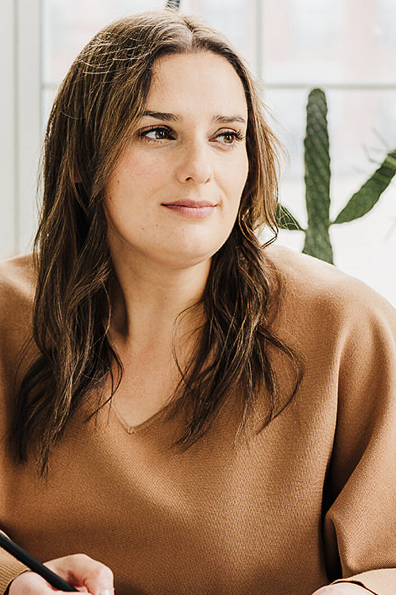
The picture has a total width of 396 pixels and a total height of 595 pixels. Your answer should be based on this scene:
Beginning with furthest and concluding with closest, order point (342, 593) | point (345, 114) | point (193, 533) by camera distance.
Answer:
1. point (345, 114)
2. point (193, 533)
3. point (342, 593)

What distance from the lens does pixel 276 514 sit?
1.36m

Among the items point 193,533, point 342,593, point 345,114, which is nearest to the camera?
point 342,593

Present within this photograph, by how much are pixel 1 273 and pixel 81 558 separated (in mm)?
568

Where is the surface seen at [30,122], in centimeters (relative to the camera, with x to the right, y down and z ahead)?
(-34, -36, 232)

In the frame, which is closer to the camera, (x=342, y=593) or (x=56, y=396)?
(x=342, y=593)

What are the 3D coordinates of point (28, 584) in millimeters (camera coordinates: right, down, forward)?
(-159, 269, 1070)

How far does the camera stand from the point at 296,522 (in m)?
1.37

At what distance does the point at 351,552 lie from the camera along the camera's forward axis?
127cm

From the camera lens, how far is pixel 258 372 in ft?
4.66

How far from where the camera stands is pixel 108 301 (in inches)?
60.0

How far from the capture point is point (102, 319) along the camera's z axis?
150 cm

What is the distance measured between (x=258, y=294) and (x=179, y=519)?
312 millimetres

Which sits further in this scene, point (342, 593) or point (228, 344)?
point (228, 344)

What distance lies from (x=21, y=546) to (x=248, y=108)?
634 millimetres

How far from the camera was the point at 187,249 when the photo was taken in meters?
1.41

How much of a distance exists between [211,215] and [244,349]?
17cm

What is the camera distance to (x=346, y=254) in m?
2.37

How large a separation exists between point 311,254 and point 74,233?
2.01 ft

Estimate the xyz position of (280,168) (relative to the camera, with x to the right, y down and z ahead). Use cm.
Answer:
(12, -18, 166)

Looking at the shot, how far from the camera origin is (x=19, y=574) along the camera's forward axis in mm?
1165

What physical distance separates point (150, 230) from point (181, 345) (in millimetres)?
157

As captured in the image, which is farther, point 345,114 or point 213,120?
point 345,114
